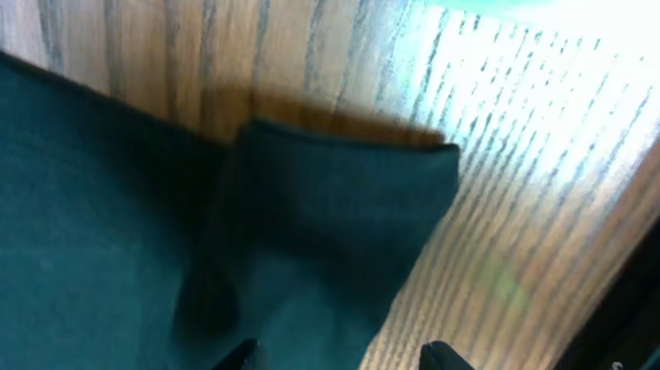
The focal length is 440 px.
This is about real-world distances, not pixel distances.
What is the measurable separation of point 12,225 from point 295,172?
7.1 centimetres

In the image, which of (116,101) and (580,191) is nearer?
(116,101)

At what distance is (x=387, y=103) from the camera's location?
111 mm

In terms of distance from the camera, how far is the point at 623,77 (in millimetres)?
116

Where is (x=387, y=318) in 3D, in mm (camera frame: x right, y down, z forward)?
(20, 46, 147)

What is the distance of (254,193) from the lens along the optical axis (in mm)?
112

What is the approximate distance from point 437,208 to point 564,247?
53 mm

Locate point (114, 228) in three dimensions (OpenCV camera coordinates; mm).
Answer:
(-56, 11, 114)

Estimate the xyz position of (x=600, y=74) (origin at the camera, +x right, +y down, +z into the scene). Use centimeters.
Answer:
(7.2, -2.9, 11.5)

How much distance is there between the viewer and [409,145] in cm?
11.7

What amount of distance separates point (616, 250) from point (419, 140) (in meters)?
0.080

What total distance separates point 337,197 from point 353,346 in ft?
0.204

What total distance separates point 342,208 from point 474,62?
0.050 m

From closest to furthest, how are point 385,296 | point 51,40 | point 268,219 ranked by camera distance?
1. point 51,40
2. point 268,219
3. point 385,296

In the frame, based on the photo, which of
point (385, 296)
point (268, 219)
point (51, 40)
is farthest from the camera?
point (385, 296)

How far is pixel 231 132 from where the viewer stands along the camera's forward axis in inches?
4.28

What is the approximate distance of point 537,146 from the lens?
123 millimetres

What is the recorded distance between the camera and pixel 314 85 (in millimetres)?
106

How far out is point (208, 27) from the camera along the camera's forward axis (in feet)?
0.317

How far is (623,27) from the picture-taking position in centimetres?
10.1

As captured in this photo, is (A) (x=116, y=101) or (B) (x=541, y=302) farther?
(B) (x=541, y=302)

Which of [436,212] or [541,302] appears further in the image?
[541,302]

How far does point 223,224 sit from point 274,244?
1.5 centimetres
